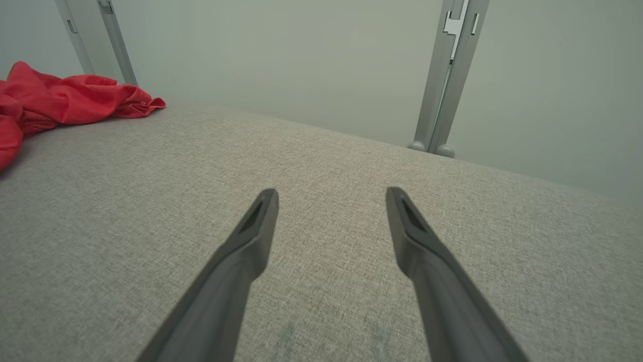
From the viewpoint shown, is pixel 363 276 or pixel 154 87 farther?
pixel 154 87

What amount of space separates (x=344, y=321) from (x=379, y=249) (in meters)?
0.054

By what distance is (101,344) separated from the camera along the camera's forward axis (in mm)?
130

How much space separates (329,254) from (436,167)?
0.167 meters

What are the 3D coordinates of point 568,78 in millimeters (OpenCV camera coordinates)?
(406, -167, 426)

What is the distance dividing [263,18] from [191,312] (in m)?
0.645

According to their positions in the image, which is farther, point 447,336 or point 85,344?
point 85,344

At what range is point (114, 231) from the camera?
0.620ft

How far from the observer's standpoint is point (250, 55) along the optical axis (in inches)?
24.92

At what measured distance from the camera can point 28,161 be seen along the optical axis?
0.266 metres

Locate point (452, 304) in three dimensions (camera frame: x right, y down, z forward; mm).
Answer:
(32, 30, 65)

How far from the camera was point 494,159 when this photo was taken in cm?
55.0

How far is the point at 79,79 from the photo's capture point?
1.117 feet

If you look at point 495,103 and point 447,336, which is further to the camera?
point 495,103

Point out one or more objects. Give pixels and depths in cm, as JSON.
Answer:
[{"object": "garment", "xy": [51, 101], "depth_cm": 31.8}]

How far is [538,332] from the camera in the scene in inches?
5.48

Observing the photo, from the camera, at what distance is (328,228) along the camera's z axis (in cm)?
19.4

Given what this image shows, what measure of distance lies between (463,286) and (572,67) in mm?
548
